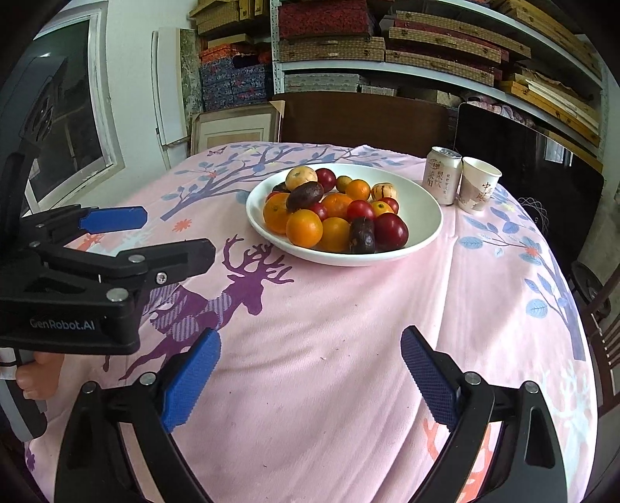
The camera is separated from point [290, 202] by 0.23 m.
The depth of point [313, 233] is 0.21 m.
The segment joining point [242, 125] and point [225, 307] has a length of 1.25 m.
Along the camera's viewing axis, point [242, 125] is 1.12 m out.
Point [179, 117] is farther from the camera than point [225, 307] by 0.93 m.
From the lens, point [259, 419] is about 0.14 m away.
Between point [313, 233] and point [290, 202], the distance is 0.04 m.
